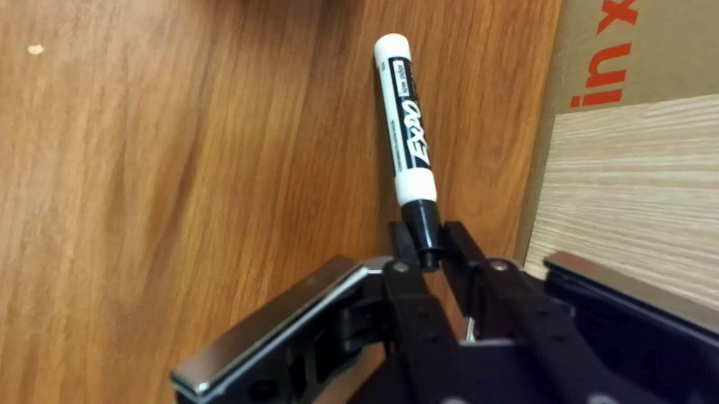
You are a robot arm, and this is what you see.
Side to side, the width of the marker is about 16 millimeters.
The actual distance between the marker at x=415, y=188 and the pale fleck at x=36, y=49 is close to 167 millimeters.
